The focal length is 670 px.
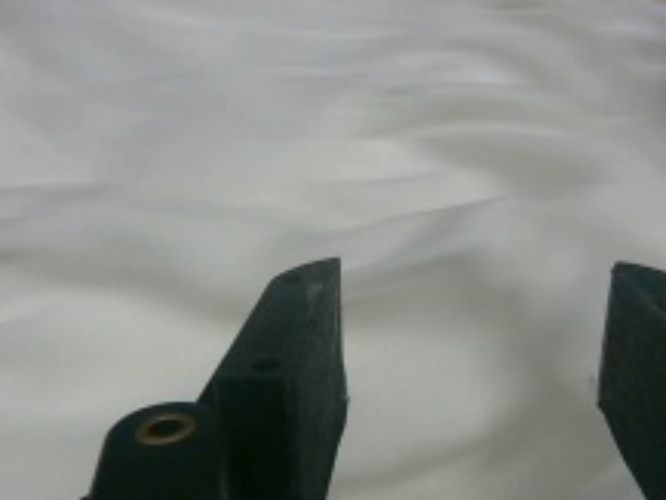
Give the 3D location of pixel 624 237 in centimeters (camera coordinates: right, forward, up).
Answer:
(12.3, 27.0, 0.5)

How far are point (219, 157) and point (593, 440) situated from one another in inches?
8.17

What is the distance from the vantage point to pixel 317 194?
300 mm

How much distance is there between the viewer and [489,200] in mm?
288

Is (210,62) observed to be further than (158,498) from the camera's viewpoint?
Yes

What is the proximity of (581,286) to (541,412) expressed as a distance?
0.059m

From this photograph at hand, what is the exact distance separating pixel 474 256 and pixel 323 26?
203 millimetres

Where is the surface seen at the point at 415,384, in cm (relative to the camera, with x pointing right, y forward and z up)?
(2.9, 23.0, -4.7)

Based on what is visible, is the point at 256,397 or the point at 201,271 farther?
the point at 201,271

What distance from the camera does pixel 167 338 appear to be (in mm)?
251

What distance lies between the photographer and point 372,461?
0.694 ft

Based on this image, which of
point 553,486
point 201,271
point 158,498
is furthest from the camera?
point 201,271

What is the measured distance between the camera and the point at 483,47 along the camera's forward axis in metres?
0.382

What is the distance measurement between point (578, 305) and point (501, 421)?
0.195ft

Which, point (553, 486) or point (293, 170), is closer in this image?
point (553, 486)

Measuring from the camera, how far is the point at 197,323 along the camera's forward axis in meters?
0.253

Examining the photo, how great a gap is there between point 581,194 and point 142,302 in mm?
191

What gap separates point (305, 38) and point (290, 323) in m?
0.335

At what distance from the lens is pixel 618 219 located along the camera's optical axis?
27.8 cm

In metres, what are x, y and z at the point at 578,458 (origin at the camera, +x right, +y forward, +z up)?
(0.079, 0.203, -0.067)

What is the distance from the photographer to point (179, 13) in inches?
16.55

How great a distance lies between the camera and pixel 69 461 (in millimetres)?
222

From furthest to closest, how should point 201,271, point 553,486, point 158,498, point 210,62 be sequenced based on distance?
point 210,62 → point 201,271 → point 553,486 → point 158,498
